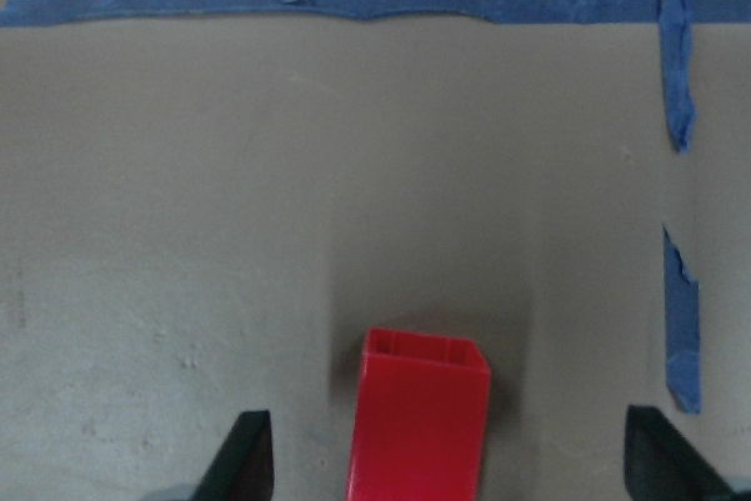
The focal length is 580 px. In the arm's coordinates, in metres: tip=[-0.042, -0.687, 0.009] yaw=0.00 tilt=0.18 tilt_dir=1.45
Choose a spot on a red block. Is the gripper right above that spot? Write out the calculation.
Red block: pixel (420, 432)
Where the gripper would land: (445, 421)
Offset right in the picture ≈ -0.007 m
Offset up in the picture ≈ 0.004 m
Picture right, in the arm's axes = (cos(yaw), sin(yaw)) = (cos(0.00), sin(0.00)) = (1.000, 0.000)
Picture up, in the arm's axes = (-sin(yaw), cos(yaw)) = (0.000, 1.000)
Move = offset right · picture right + offset up · picture up = -0.007 · (1.000, 0.000) + 0.004 · (0.000, 1.000) = (-0.007, 0.004) m
New position = tip + move = (-0.042, -0.687) + (-0.007, 0.004) = (-0.049, -0.683) m
Length of the move = √((-0.007)² + 0.004²) = 0.008 m
Lined up (within 0.02 m)? 0.008 < 0.02, so yes
